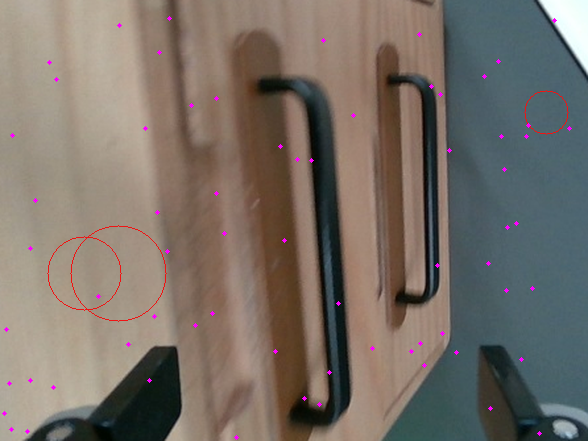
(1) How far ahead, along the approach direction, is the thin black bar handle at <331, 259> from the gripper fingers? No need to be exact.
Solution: The approach-axis offset between the TCP and the thin black bar handle at <331, 259> is 77 mm.
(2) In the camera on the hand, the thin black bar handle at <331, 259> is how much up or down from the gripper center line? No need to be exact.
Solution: On the wrist cam picture, the thin black bar handle at <331, 259> is away from where the fingers aim, vertically, by 8 mm up.
